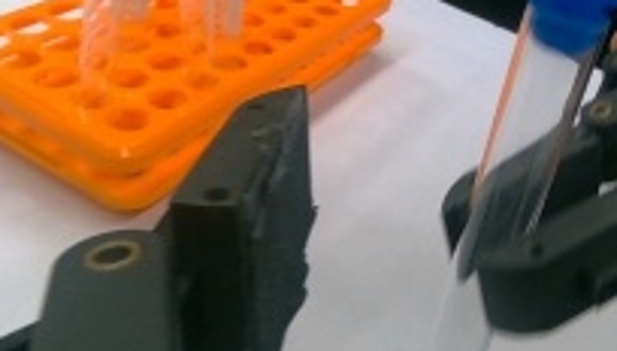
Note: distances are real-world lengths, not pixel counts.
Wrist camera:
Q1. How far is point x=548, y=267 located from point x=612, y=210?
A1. That's roughly 1.7 centimetres.

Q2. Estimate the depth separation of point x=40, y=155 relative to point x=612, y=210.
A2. It's 19.7 centimetres deeper.

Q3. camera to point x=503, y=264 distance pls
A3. Close to 12.1 centimetres.

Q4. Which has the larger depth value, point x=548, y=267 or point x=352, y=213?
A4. Probably point x=352, y=213.

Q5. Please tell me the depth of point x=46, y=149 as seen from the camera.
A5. Point x=46, y=149 sits about 31.6 centimetres away.

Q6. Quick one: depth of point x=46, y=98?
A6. The depth is 30.0 centimetres.

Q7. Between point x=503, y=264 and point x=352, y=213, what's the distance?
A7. 21.5 centimetres

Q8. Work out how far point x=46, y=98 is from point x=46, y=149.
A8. My estimate is 2.7 centimetres.

